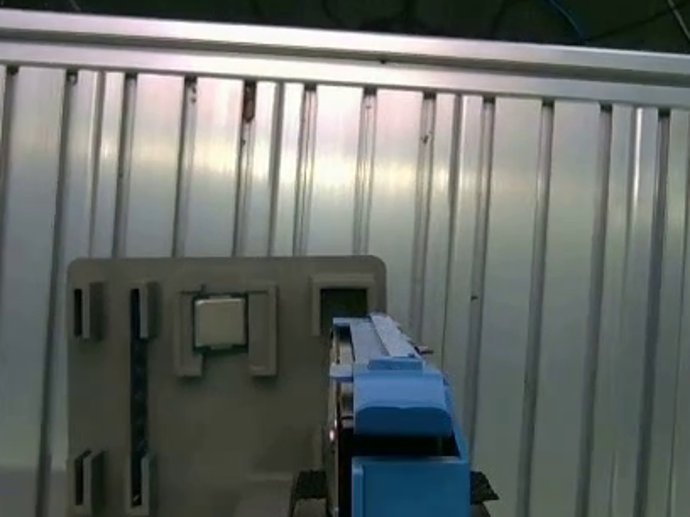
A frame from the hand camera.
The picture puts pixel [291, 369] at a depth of 17.2 inches.
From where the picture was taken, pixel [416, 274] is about 17.6 inches away.
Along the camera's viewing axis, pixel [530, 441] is 17.7 inches out.
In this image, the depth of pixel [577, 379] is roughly 17.7 inches.
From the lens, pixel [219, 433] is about 17.2 inches away.
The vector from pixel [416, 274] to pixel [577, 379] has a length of 5.0 inches.
